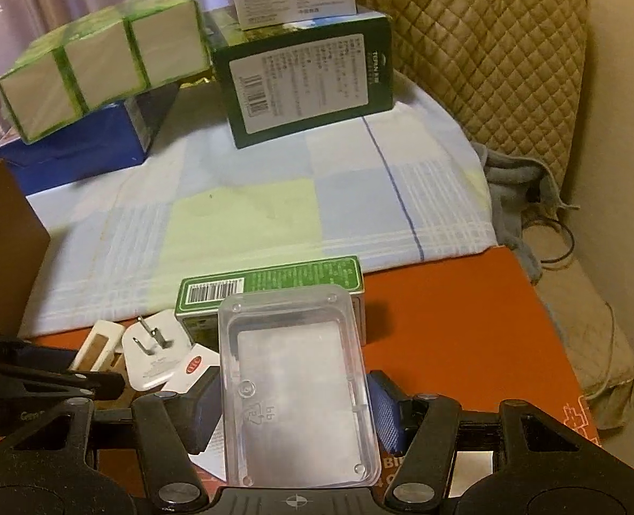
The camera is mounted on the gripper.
Guess how far point <488, 314> is from the lens. (in mm) Roughly is fine. around 270mm
Where in the image can you see a quilted cover? <484, 46>
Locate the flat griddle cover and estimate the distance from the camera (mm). no flat griddle cover in view
What distance is there between the orange counter at <447, 319> and point <540, 98>, in mm? Roughly is fine. around 575mm
